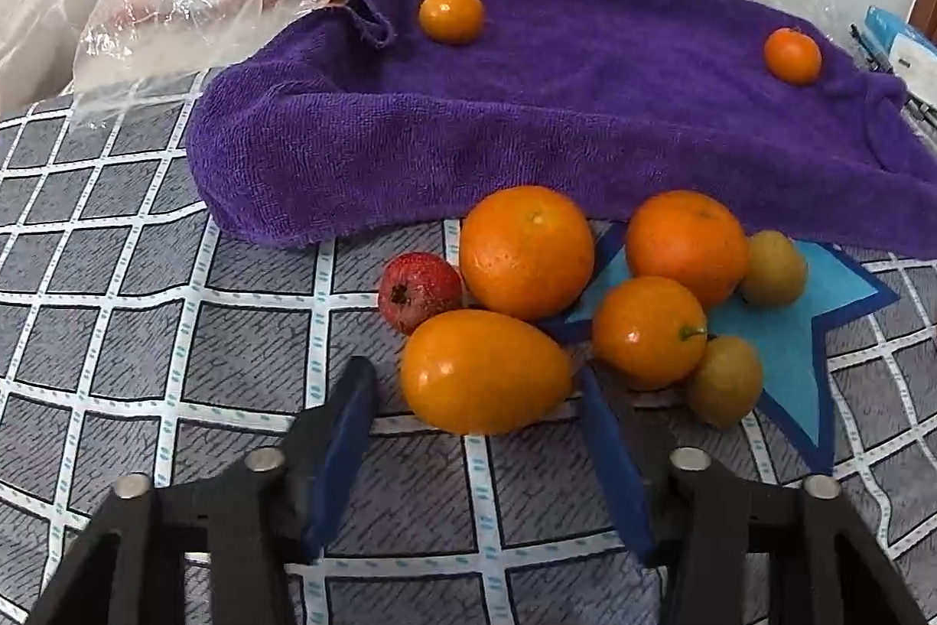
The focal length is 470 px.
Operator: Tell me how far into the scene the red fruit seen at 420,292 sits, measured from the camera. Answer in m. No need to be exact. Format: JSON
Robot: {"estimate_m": 0.12}
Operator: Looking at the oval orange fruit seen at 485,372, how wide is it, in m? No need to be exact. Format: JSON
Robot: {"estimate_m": 0.03}
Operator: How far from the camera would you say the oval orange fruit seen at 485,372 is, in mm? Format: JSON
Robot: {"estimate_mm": 97}
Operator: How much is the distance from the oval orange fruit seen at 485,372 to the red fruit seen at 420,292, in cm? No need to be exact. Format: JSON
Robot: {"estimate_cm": 3}
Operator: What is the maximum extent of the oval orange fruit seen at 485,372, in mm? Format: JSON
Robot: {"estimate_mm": 41}
